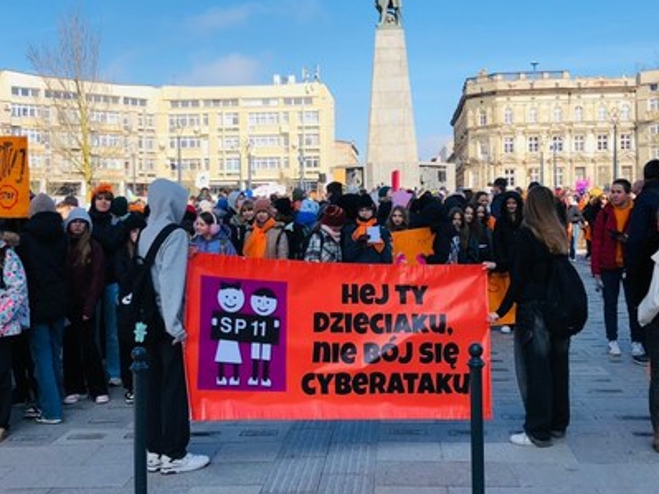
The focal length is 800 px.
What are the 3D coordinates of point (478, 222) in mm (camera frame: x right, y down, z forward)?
(2141, -357, 11485)

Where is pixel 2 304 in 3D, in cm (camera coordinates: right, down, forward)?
(-275, 48, 687)

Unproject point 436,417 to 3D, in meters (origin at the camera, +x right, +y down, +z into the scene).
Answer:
(0.79, 1.25, 5.89)

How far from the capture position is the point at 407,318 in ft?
19.6

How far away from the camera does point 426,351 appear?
19.5 ft

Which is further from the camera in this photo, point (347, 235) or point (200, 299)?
point (347, 235)

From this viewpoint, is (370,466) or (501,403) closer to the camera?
(370,466)

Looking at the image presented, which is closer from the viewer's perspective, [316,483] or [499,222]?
[316,483]

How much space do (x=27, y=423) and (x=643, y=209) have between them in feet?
21.0

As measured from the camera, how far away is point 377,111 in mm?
27444

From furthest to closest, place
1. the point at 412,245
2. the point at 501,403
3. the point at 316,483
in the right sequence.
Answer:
the point at 412,245, the point at 501,403, the point at 316,483

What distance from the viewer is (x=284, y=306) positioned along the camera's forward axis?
6.00 meters

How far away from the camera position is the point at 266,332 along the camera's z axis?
598 cm

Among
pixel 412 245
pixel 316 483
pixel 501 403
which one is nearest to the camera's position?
pixel 316 483

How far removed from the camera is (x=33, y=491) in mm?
5604

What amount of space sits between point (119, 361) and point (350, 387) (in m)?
3.75

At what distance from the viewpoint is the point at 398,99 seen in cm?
2746

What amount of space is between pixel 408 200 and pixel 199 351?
6744 millimetres

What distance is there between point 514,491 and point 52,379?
434 cm

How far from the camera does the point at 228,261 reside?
19.5 feet

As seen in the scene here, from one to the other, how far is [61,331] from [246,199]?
4.49 metres

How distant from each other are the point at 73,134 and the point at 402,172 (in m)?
18.7

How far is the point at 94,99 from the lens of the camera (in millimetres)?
40229
